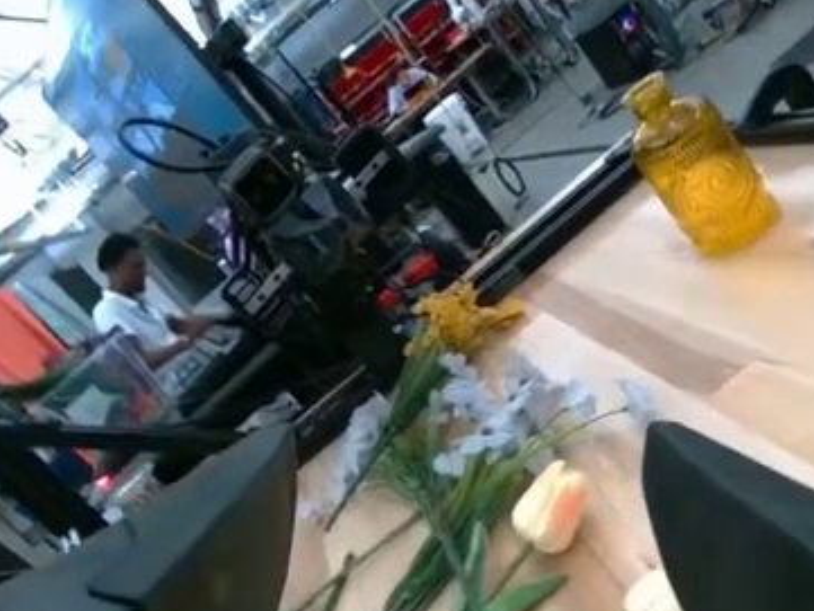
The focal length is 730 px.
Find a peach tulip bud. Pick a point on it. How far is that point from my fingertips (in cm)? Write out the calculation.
Where the fingertips would meet: pixel (474, 456), depth: about 10.9 cm
Peach tulip bud: pixel (546, 512), depth: about 37.5 cm
Ahead = object depth - fingertip depth = 37.5 - 10.9 = 26.6 cm
Right of the fingertips: about 6.3 cm
Down from the fingertips: about 7.5 cm
Straight-line distance = sqrt(ahead^2 + right^2 + down^2) = sqrt(26.6^2 + 6.3^2 + 7.5^2) = 28.3 cm
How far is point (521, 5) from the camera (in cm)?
528.8
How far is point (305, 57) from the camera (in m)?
5.076
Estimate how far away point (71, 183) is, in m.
4.171
